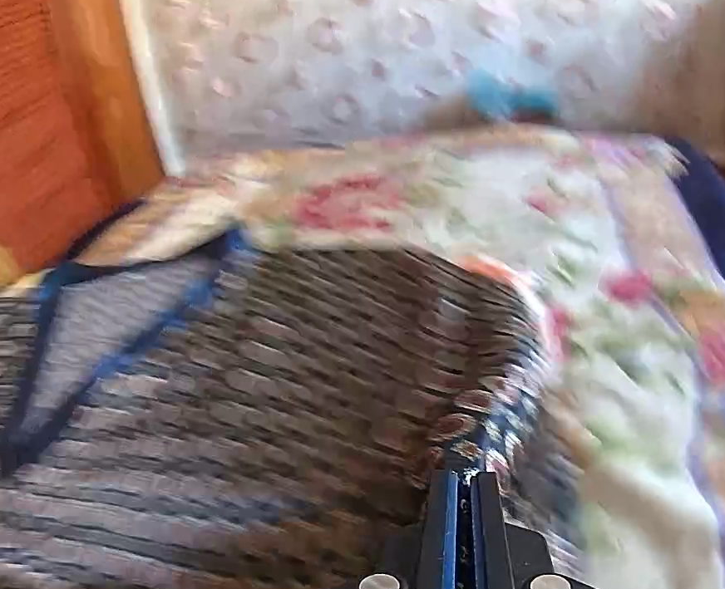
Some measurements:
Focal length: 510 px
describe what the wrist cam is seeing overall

The view is motion-blurred and shows a bed-like surface covered in pale fabric with pink flowers and green leaves. A dark patterned garment with blue trim is spread over the left side, with the gripper at the bottom edge. Behind it are a light patterned wall and some orange-brown wood on the left.

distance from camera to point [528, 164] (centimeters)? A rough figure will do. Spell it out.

One hundred eleven centimetres.

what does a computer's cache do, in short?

Keeps frequently used data close for faster access

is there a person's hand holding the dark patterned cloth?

No, no hand visible

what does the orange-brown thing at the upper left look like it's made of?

It looks like wood.

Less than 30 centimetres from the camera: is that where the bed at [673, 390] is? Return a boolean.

False

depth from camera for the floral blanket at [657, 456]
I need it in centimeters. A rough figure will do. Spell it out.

Forty-six centimetres.

